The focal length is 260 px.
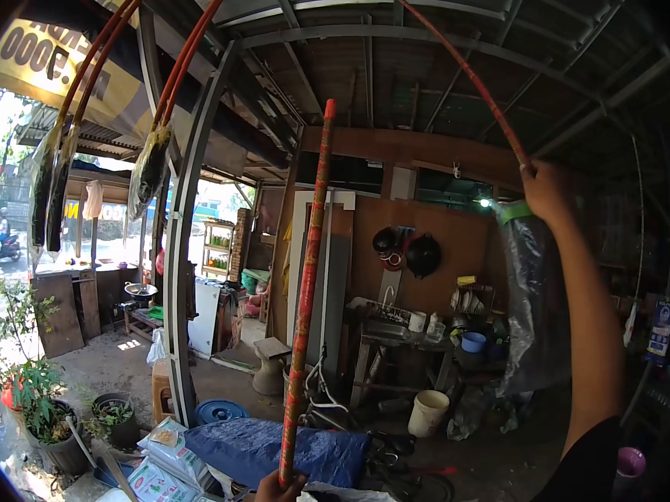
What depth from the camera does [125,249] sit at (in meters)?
3.055

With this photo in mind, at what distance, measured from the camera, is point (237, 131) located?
63.87 inches

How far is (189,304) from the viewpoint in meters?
1.171

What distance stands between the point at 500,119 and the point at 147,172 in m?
0.689

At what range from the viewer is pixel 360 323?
244.8cm

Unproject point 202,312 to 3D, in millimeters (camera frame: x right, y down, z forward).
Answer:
(-1618, 744, 2794)

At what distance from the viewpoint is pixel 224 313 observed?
9.387ft

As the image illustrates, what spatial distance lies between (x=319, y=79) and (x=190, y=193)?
4.597 feet

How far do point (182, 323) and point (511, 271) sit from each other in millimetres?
1322

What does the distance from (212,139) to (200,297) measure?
206.2cm

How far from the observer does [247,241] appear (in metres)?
5.477

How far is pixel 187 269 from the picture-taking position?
1.148 metres

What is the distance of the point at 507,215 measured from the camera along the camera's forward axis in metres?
0.303

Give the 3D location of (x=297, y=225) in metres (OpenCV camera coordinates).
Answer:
(-0.371, -0.258, 2.563)

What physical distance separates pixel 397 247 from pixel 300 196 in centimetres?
110.7

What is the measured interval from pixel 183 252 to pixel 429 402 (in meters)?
2.056

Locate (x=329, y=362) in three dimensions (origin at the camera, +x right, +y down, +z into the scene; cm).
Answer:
(-5.6, 105.5, 228.7)

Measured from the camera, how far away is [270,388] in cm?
209.8
